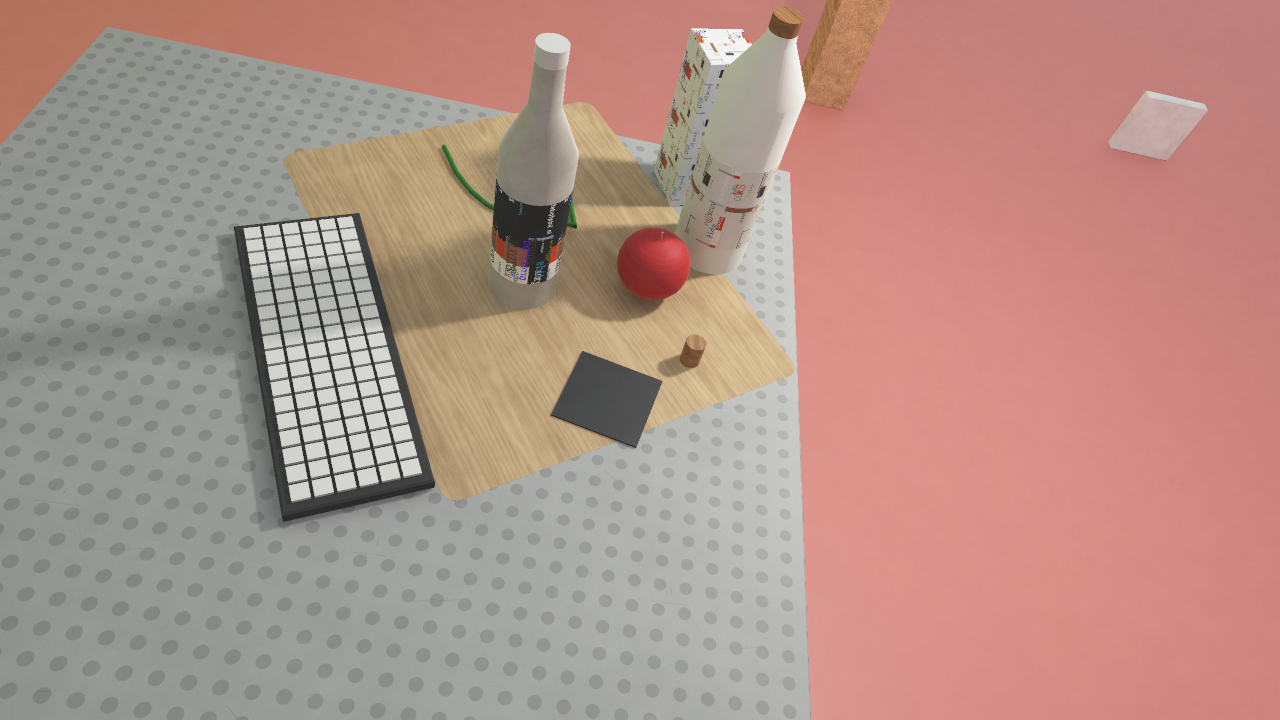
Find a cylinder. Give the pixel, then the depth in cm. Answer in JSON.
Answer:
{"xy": [692, 351], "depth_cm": 93.0}

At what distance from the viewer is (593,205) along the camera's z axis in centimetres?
108.5

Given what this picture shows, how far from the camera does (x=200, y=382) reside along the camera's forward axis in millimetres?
826

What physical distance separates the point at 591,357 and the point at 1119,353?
1896 mm

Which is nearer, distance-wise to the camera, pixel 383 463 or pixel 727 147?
pixel 383 463

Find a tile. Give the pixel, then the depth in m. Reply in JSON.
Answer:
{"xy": [607, 399], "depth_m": 0.901}

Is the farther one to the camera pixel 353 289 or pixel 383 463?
pixel 353 289

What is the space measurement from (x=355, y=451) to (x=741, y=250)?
1.623 feet

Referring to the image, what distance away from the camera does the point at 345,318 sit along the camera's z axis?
0.883 meters

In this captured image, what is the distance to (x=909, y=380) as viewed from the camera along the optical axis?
82.66 inches

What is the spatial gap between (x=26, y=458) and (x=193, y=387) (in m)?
0.140

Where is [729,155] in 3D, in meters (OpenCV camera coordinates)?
(0.094, -0.214, 0.920)

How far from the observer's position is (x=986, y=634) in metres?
1.715

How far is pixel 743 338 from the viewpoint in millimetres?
994

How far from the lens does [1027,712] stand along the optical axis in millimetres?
1630

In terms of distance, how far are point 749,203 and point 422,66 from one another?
1826mm

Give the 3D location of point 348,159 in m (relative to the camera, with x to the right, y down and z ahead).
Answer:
(-0.349, -0.240, 1.053)

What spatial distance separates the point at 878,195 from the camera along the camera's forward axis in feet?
8.308

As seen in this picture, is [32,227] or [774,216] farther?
[774,216]
